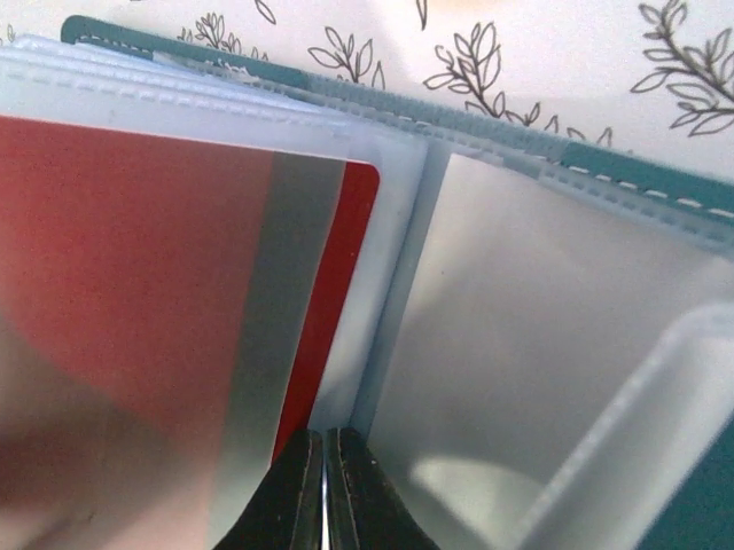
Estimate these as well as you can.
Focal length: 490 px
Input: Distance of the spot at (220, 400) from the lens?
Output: 3.3 inches
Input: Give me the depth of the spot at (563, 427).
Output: 3.0 inches
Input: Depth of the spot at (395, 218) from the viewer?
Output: 3.0 inches
